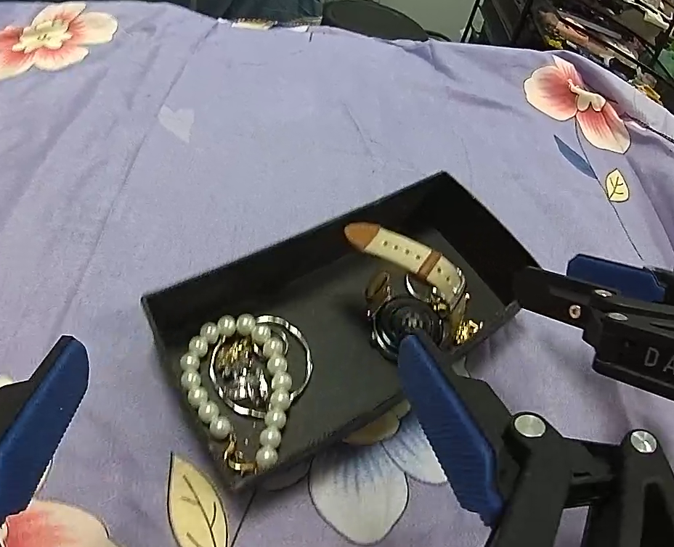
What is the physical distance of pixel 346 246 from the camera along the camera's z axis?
258mm

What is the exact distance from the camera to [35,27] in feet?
1.126

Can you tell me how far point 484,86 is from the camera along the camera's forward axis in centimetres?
41.4

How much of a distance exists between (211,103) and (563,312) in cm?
29.7

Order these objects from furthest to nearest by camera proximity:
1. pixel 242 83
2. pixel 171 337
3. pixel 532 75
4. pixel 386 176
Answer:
pixel 532 75 > pixel 242 83 > pixel 386 176 > pixel 171 337

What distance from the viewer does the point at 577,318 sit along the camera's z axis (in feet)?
0.531

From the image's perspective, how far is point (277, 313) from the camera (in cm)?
23.8

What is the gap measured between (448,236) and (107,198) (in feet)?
0.734

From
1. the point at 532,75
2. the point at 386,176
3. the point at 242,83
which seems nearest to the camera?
the point at 386,176

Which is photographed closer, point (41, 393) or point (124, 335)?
point (41, 393)

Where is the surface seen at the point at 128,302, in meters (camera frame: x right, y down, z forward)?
(-0.109, 0.018, 0.218)

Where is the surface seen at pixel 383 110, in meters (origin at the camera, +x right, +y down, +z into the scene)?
(0.043, -0.138, 0.365)

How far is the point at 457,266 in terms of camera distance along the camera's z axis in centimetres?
28.3

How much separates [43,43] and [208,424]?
40.9 cm

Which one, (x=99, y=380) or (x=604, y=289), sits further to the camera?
(x=99, y=380)

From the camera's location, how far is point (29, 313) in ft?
0.641

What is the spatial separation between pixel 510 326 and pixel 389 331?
0.274 ft

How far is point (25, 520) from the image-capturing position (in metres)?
0.138

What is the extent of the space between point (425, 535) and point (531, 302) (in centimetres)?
11.6

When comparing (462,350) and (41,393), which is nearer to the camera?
(41,393)

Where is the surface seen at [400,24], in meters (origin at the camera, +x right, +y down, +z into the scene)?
(0.196, -0.647, 1.047)

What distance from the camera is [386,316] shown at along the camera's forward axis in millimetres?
242

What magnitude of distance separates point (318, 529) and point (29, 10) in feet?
1.905
